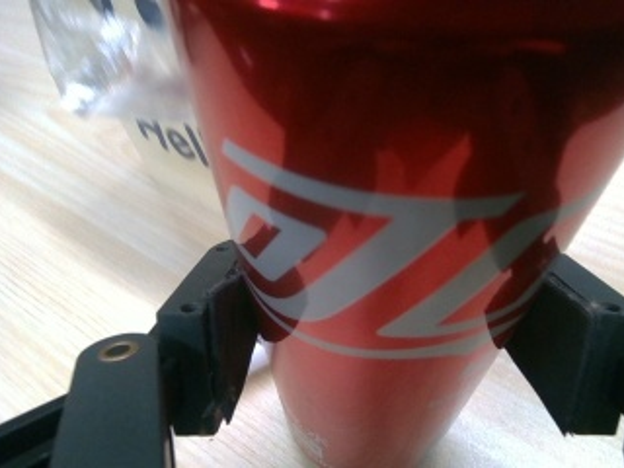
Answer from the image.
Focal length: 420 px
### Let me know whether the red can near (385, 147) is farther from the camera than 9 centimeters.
Nope.

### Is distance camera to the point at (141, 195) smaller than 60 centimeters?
Yep.

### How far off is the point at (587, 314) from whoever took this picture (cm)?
6.5 centimeters, roughly.

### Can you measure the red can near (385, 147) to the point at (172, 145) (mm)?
It's about 174 millimeters.

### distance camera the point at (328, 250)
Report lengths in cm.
It's about 5.1 centimeters away.

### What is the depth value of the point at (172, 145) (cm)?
Maybe 19.5 centimeters.

